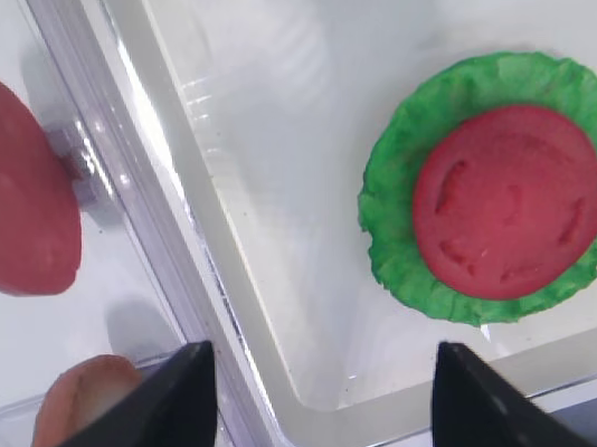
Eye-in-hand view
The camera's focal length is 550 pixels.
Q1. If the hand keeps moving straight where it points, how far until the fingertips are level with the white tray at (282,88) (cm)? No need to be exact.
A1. 13

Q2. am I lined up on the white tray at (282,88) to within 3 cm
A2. No.

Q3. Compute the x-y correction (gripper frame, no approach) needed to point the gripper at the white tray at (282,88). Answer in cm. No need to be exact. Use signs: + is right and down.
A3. (-2, -4)

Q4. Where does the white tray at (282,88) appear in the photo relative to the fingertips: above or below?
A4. Above.

